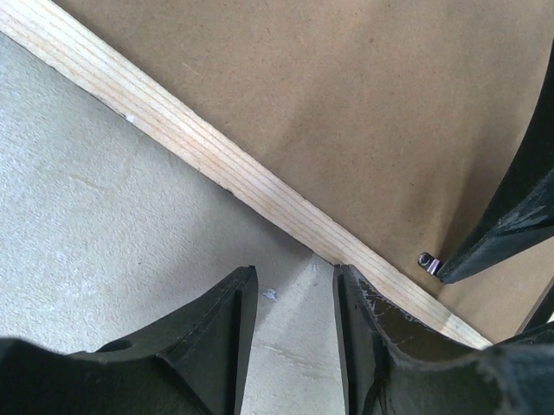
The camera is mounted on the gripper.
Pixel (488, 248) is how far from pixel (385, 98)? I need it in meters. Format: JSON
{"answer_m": 0.075}
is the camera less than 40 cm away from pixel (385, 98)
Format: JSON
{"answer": true}
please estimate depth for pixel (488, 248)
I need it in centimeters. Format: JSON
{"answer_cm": 14.4}
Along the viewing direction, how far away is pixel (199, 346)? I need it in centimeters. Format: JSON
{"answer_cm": 7.8}
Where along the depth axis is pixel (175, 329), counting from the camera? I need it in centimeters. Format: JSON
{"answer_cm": 8.6}
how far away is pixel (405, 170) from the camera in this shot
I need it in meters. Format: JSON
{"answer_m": 0.158}
